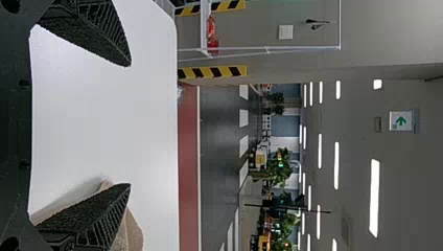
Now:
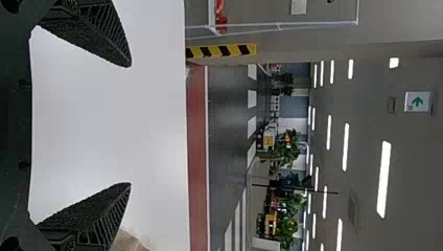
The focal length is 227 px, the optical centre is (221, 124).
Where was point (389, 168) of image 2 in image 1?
[379, 186]
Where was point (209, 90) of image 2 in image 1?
[201, 109]
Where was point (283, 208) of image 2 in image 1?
[277, 229]
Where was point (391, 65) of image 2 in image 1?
[375, 86]
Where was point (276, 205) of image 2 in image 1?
[269, 226]
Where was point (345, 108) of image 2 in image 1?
[334, 127]
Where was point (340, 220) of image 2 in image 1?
[334, 240]
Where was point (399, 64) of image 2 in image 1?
[382, 85]
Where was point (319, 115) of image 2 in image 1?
[310, 134]
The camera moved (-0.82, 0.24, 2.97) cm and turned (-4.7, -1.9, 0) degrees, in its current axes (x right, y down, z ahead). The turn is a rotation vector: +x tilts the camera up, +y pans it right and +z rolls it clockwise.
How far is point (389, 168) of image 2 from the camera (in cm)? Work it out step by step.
Same point in image 1: (379, 186)
Lens distortion: small
Without the rotation = (379, 186) rotated by (4.7, 1.9, 0) degrees = (387, 168)
Shift in x = 387 − 389 = -2 px, too small to triangulate
Depth by eye ≈ 351.8 cm
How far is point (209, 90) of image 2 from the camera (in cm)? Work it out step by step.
Same point in image 1: (201, 109)
Lens distortion: small
Without the rotation = (201, 109) rotated by (4.7, 1.9, 0) degrees = (208, 90)
Shift in x = 208 − 209 = -1 px, too small to triangulate
Depth by eye ≈ 330.5 cm
